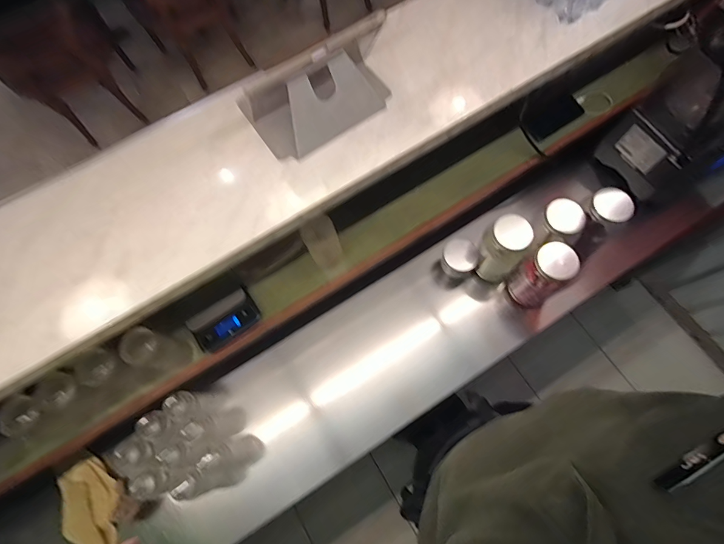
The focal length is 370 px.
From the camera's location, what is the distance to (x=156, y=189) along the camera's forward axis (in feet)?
2.320

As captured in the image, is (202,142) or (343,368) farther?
(343,368)

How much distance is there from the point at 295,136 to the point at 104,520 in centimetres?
100.1

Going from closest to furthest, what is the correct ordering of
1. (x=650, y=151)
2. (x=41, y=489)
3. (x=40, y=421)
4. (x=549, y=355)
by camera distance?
(x=40, y=421) < (x=650, y=151) < (x=41, y=489) < (x=549, y=355)

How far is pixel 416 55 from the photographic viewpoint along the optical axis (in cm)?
77.5

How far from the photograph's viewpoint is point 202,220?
0.664 m

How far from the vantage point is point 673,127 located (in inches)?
35.45

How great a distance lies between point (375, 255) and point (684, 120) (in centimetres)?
83.7

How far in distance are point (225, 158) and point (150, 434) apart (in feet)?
2.155

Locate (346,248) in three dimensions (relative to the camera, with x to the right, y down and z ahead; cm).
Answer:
(-3.6, -5.7, 89.6)

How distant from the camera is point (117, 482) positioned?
3.062 ft

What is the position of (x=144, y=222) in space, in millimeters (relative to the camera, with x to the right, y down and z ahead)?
(-389, -88, 672)

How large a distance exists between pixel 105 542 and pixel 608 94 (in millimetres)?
1697

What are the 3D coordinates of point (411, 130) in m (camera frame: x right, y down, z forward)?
(0.097, -0.273, 0.705)

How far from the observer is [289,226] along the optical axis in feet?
2.149

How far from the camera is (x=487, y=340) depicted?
1800 mm

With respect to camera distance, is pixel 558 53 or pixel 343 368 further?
pixel 343 368

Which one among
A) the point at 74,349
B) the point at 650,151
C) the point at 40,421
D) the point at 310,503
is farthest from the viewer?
the point at 310,503

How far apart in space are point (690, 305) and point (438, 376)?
1.208 metres

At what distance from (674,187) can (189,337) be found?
133.6 cm

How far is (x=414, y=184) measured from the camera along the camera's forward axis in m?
0.940

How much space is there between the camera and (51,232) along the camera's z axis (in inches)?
27.36

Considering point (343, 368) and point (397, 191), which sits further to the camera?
point (343, 368)
